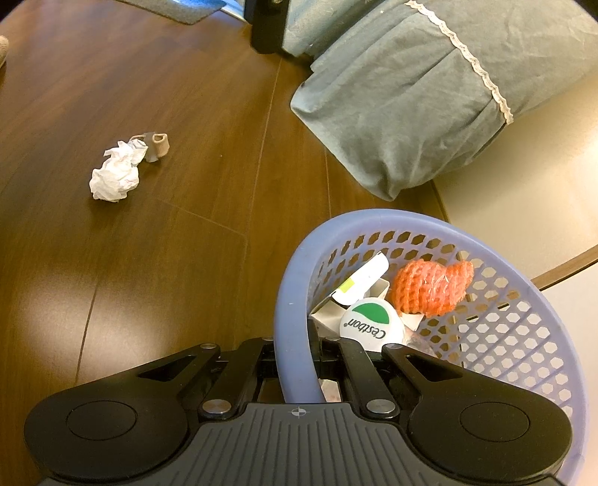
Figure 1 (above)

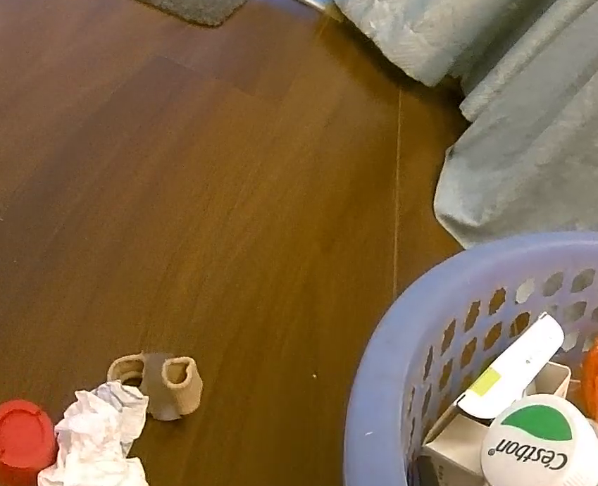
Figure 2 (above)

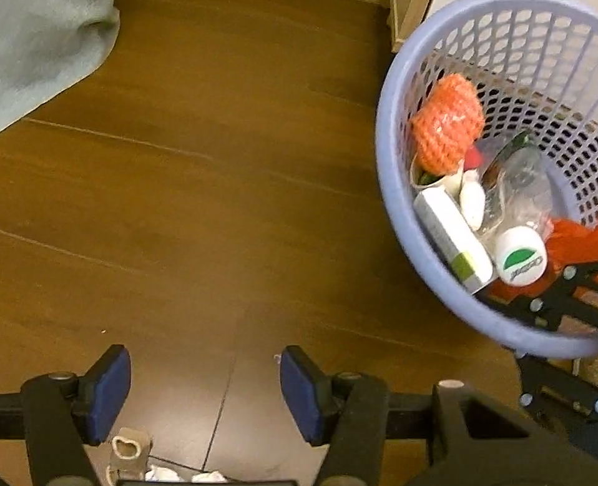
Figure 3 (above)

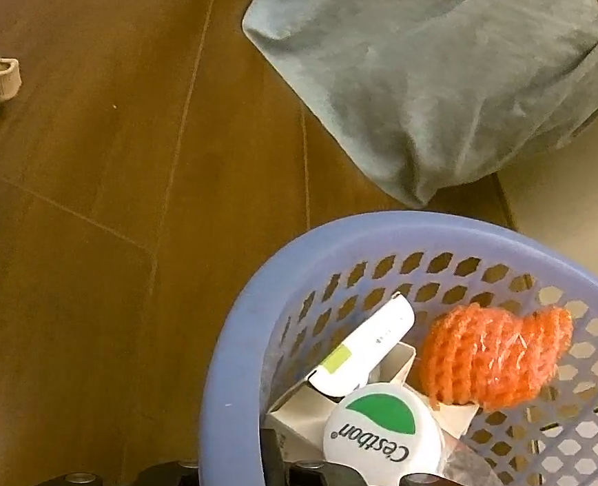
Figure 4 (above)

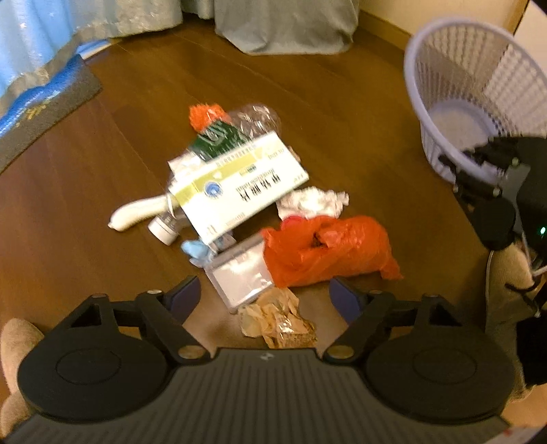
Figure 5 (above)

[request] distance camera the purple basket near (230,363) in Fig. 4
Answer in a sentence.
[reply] The purple basket near (230,363) in Fig. 4 sits about 11.0 centimeters away.
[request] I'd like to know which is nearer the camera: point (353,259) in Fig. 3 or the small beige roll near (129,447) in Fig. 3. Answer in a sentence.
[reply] The closer one is the small beige roll near (129,447) in Fig. 3.
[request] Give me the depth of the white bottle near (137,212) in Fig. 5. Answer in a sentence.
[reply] The white bottle near (137,212) in Fig. 5 sits about 29.0 centimeters away.
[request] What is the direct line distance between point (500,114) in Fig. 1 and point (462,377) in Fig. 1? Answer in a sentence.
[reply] I get 65.1 centimeters.
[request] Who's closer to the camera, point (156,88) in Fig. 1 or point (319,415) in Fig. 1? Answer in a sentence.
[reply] Point (319,415) in Fig. 1 is nearer the lens.
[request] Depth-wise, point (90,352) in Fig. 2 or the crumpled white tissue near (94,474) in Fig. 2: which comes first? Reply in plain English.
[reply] The crumpled white tissue near (94,474) in Fig. 2, by the look of it.
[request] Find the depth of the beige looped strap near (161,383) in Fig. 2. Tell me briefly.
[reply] 25.6 centimeters, roughly.
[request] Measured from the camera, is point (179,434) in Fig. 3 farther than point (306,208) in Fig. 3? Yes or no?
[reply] No
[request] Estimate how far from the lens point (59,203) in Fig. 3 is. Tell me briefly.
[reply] Close to 39.5 centimeters.
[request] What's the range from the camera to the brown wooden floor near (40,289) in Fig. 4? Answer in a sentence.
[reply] The brown wooden floor near (40,289) in Fig. 4 sits about 26.0 centimeters away.
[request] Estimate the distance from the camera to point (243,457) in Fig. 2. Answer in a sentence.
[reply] The depth is 27.8 centimeters.
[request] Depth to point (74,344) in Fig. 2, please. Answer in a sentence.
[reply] It's about 28.0 centimeters away.
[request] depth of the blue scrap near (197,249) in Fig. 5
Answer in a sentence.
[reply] It's about 25.4 centimeters away.
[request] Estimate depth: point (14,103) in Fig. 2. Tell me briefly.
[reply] Roughly 38.8 centimeters from the viewpoint.
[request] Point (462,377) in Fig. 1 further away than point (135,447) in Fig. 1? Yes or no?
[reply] Yes
